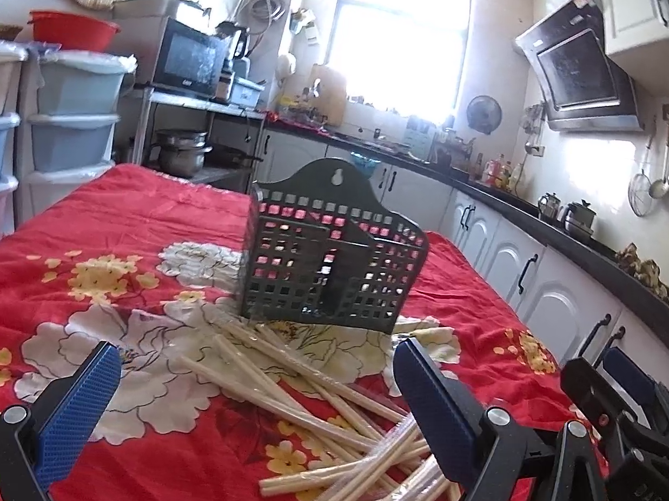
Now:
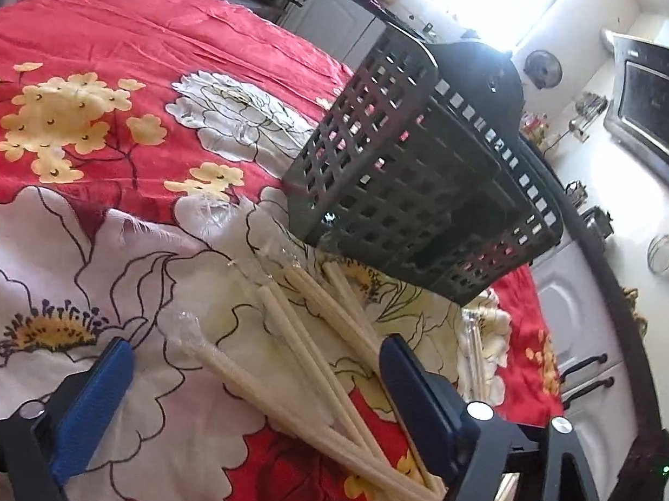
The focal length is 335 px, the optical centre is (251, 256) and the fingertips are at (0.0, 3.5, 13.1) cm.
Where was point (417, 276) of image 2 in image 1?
[330, 320]
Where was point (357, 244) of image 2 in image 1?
[275, 310]
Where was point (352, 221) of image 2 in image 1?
[264, 297]
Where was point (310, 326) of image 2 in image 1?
[246, 352]
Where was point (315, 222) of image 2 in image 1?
[242, 303]
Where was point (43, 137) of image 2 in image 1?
[92, 289]
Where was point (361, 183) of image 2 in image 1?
[256, 274]
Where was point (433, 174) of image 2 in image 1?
[291, 252]
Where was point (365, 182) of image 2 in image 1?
[258, 272]
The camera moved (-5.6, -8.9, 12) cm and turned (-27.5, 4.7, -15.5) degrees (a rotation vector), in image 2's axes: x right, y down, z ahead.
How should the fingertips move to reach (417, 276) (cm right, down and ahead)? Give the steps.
Same point in image 1: (330, 320)
Lens distortion: too large to triangulate
Depth by eye ≈ 20.1 cm
Right of the camera ≈ 11.0 cm
Down from the camera ≈ 1.3 cm
From the fingertips = (right, down, depth) - fingertips = (11.0, 1.3, 20.1) - (0.0, 3.5, 13.1) = (11.0, -2.2, 7.0) cm
If I closed now, would that point be between the fingertips? no
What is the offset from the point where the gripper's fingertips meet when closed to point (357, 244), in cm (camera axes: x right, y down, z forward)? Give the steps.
Same point in image 1: (275, 310)
Lens distortion: small
Without the rotation = (275, 310) rotated by (27.5, -4.7, 15.5) degrees = (254, 148)
Parallax in x = 254 - 357 = -103 px
Pixels from centre = 254 - 251 = 3 px
Depth = (focal length × move right - pixels from centre × move ahead) / parallax = (335 × (-5.6) - 3 × 12) / (-103) = (-1876 - 36) / (-103) = -1912 / (-103) = 18.6 cm
Right of the camera ≈ 6.1 cm
Down from the camera ≈ -0.7 cm
From the fingertips = (right, down, depth) - fingertips = (6.1, -0.7, 18.6) - (0.0, 3.5, 13.1) = (6.1, -4.2, 5.5) cm
If I closed now, would that point be between the fingertips? no
